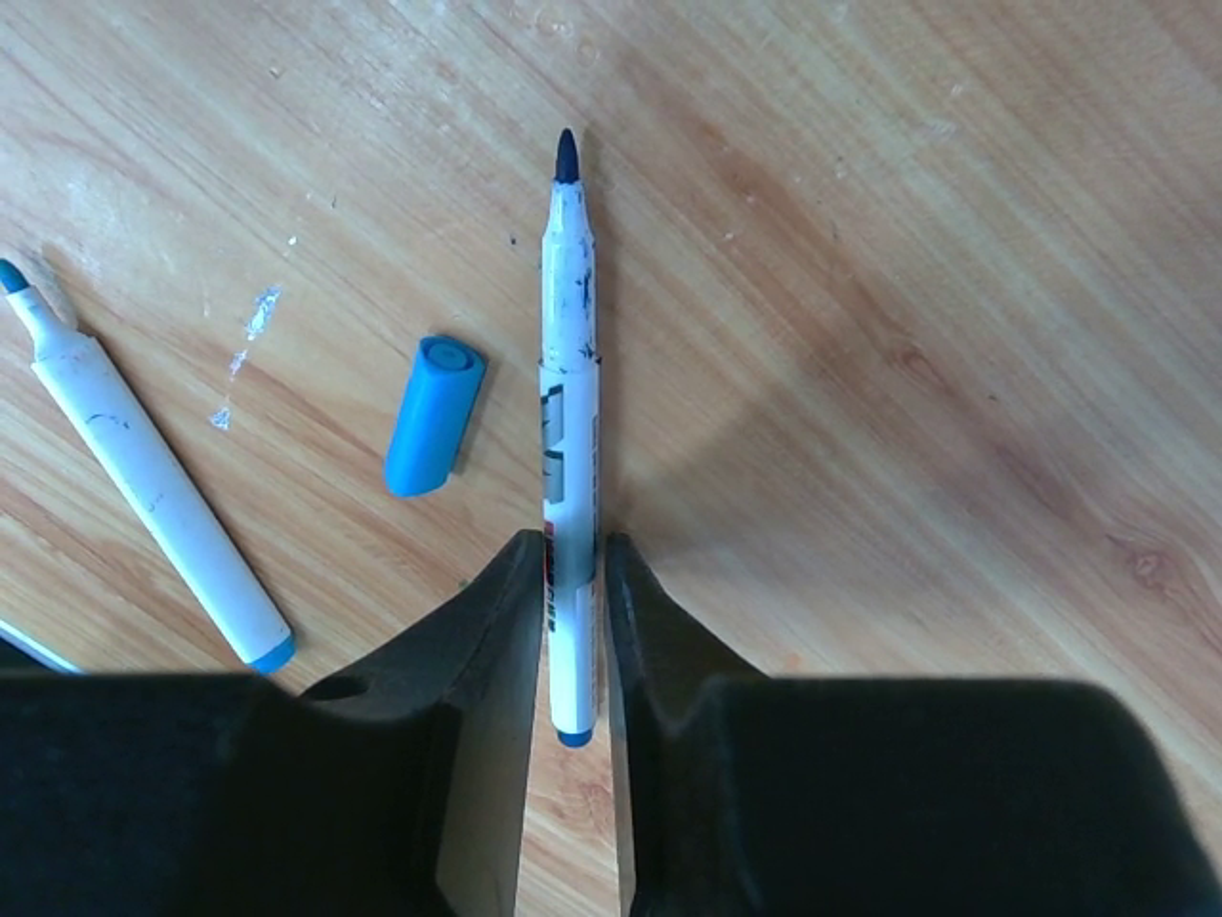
(1) Estimate how far the slim white plastic marker pen at pixel (73,367) lies from the blue cap at pixel (447,371) in the physical scene.
Solution: 9 centimeters
(2) How far is the slim white plastic marker pen at pixel (73,367) from where the picture was taken?
Solution: 15 centimeters
(3) Camera-to-blue cap at pixel (447,371) range?
Solution: 13 centimeters
